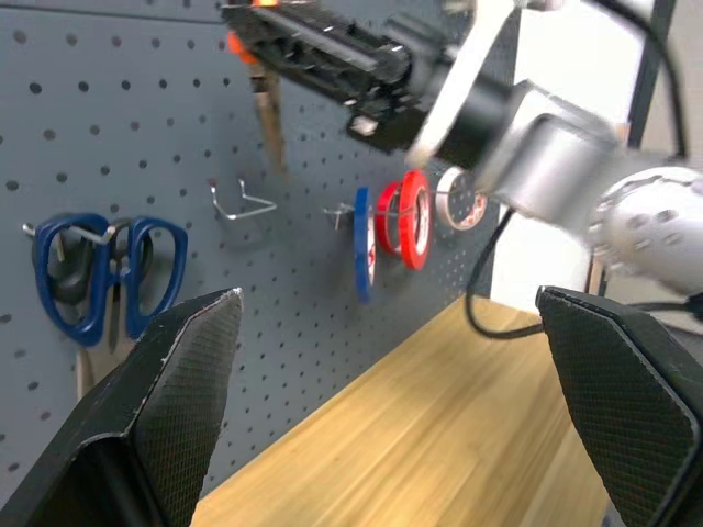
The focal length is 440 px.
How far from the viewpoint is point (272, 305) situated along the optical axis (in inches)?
16.78

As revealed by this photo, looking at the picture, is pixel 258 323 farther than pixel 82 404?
Yes

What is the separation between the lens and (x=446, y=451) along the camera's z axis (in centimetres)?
44.2

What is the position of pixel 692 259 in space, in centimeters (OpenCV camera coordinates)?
(14.1, -0.2, 17.6)

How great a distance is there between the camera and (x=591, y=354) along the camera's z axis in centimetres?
8.2

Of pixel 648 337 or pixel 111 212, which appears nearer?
pixel 648 337

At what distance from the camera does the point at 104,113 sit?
0.271m

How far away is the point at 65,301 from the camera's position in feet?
0.852

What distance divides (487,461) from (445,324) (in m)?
0.227

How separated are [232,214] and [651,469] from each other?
0.328m

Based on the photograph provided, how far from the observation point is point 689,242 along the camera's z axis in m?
0.173

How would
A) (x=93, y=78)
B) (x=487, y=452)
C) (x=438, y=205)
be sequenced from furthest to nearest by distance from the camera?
(x=438, y=205)
(x=487, y=452)
(x=93, y=78)

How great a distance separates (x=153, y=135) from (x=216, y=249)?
9.8 centimetres

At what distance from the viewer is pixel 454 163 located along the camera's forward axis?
0.207m

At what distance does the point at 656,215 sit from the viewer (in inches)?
6.87

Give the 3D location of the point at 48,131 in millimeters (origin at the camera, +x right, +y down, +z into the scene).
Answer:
(-177, -79, 252)

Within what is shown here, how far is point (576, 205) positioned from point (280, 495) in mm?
358

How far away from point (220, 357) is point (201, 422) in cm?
1.5

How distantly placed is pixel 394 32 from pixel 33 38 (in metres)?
0.204

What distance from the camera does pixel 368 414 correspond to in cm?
48.4

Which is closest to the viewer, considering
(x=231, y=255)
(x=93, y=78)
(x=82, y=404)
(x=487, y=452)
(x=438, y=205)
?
(x=82, y=404)

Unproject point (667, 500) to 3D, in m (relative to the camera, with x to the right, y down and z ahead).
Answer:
(0.047, 0.035, 0.063)

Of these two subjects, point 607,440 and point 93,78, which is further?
point 93,78
